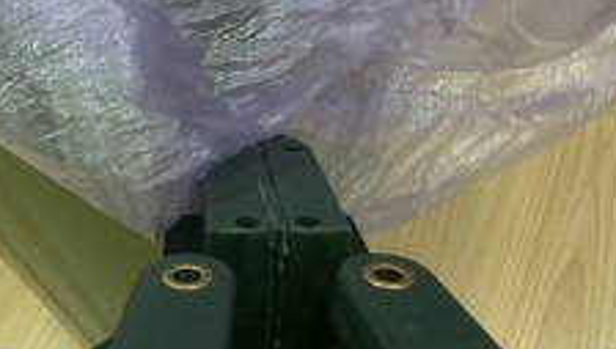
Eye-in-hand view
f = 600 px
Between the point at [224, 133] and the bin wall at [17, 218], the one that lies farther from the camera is the bin wall at [17, 218].
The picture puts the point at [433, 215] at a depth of 31 cm.
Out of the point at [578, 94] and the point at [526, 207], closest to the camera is the point at [578, 94].
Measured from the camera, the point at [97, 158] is 10 cm away.
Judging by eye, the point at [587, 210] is 31 cm from the camera.
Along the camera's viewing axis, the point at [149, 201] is 10 cm out.
